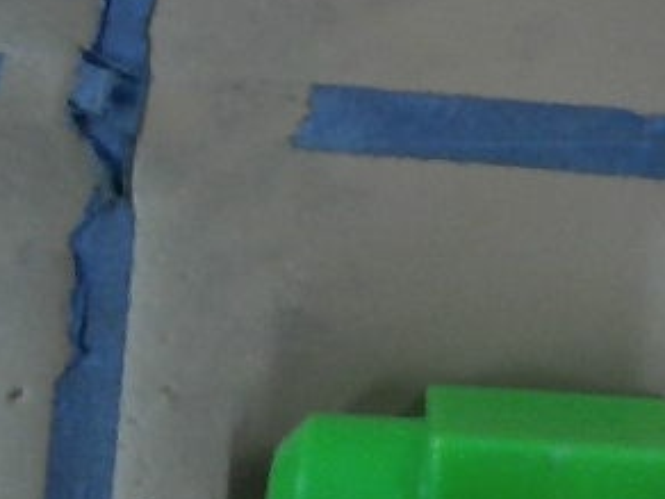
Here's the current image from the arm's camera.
Query: camera to the spot at (105, 199) distance pls
Result: 16 centimeters
Query: distance the spot at (322, 349) and the spot at (495, 475)
Result: 4 centimeters
Query: In the actual world, the spot at (622, 69) is how far from the spot at (105, 199)?
Result: 8 centimeters
